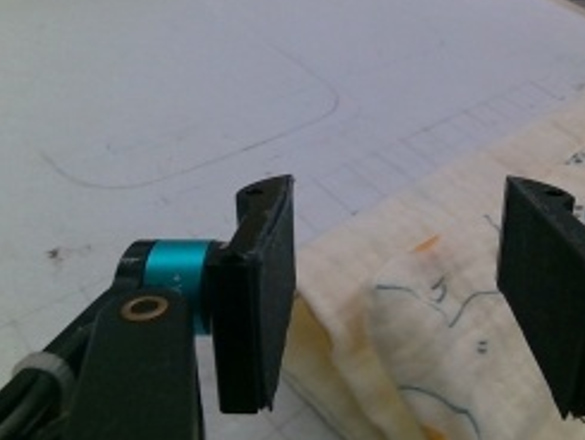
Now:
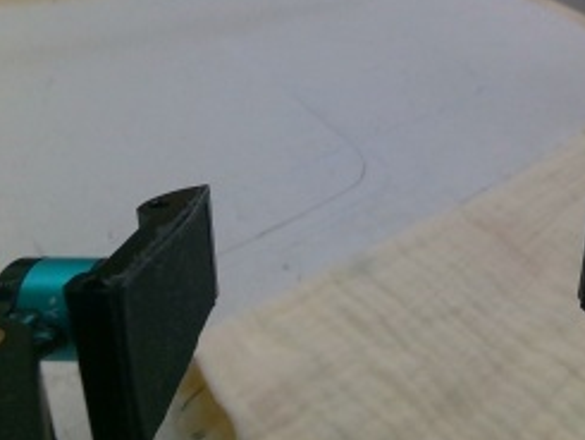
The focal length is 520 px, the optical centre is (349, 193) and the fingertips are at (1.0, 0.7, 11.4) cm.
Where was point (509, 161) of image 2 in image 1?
[470, 100]
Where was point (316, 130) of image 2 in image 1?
[292, 70]
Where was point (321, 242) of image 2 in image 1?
[299, 156]
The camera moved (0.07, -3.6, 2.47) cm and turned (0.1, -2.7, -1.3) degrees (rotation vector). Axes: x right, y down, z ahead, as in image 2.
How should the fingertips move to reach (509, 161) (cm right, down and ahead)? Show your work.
In image 1: (470, 100)
Lens distortion: small
Corrected for the turn = (470, 100) rotated by (-0.1, 2.7, 1.3) degrees = (498, 103)
Shift in y = 103 − 161 = -58 px
Pixels from centre = 103 − 193 = -90 px
Depth = (focal length × move down − pixels from centre × move ahead) ÷ shift = (520 × (-3.6) − (-90) × 2.47) ÷ (-58) = (-1872 − (-222.3)) ÷ (-58) = -1649.7 ÷ (-58) = 28.4 cm
Right of the camera = (x − centre x) × depth ÷ focal length = (509 − 349) × 28.4 ÷ 520 = 8.7 cm
Down from the camera = (y − centre y) × depth ÷ focal length = (161 − 193) × 28.4 ÷ 520 = -1.7 cm
Offset = (right, down, depth) − fingertips = (8.7, -1.7, 28.4) − (1.0, 0.7, 11.4) = (7.7, -2.4, 17.0) cm
Would closing now pinch that exact spot? no
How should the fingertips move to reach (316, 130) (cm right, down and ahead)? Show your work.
In image 1: (292, 70)
Lens distortion: small
Corrected for the turn = (292, 70) rotated by (-0.1, 2.7, 1.3) degrees = (319, 70)
Shift in y = 70 − 130 = -60 px
Pixels from centre = 70 − 193 = -123 px
Depth = (focal length × move down − pixels from centre × move ahead) ÷ shift = (520 × (-3.6) − (-123) × 2.47) ÷ (-60) = (-1872 − (-303.81)) ÷ (-60) = -1568.19 ÷ (-60) = 26.1 cm
Right of the camera = (x − centre x) × depth ÷ focal length = (316 − 349) × 26.1 ÷ 520 = -1.7 cm
Down from the camera = (y − centre y) × depth ÷ focal length = (130 − 193) × 26.1 ÷ 520 = -3.2 cm
Offset = (right, down, depth) − fingertips = (-1.7, -3.2, 26.1) − (1.0, 0.7, 11.4) = (-2.7, -3.9, 14.7) cm
Would closing now pinch that exact spot? no
